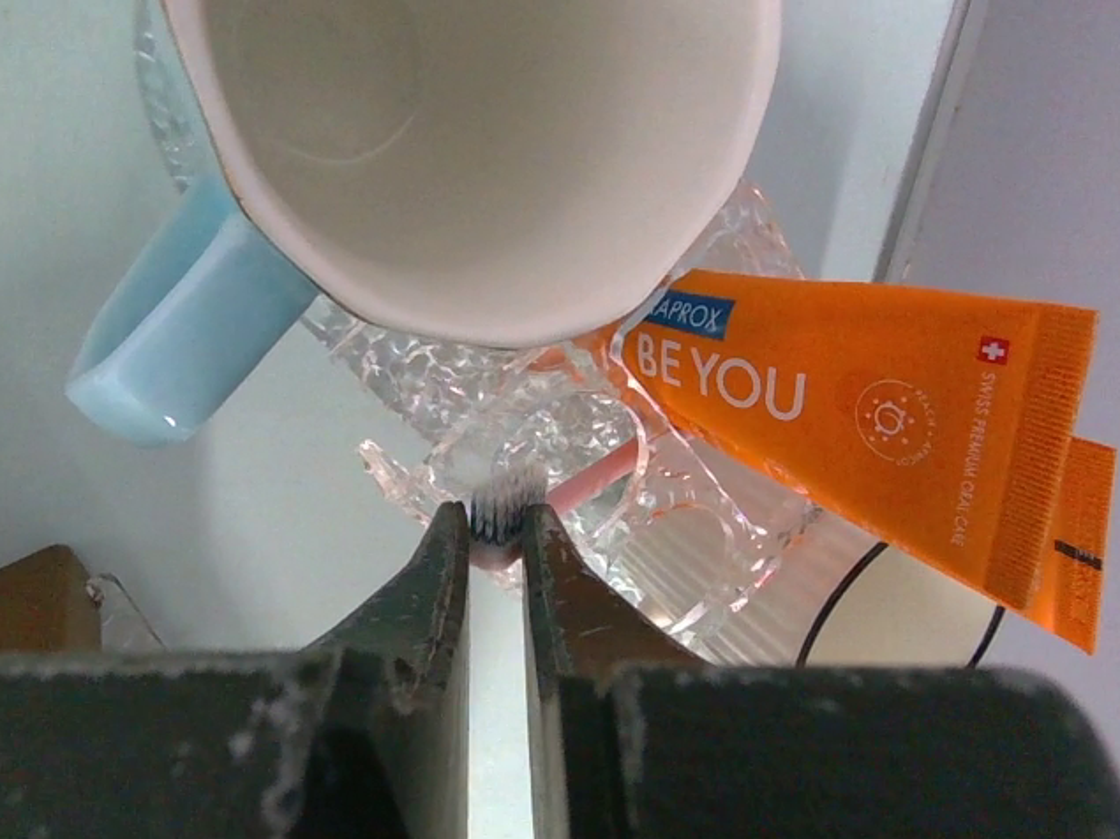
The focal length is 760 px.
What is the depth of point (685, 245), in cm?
11.2
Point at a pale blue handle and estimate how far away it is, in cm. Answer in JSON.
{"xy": [210, 298], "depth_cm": 9.8}
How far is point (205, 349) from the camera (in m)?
0.100
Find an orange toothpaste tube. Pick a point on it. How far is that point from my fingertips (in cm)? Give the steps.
Where the fingertips would meet: pixel (497, 514), depth ~ 14.9 cm
Orange toothpaste tube: pixel (886, 392), depth ~ 12.1 cm
Ahead = object depth - fingertip depth = 12.1 - 14.9 = -2.8 cm
Right of the fingertips ~ 6.2 cm
Down from the fingertips ~ -2.3 cm
Total distance = sqrt(ahead**2 + right**2 + down**2) = sqrt((-2.8)**2 + 6.2**2 + (-2.3)**2) = 7.2 cm
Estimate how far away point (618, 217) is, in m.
0.118
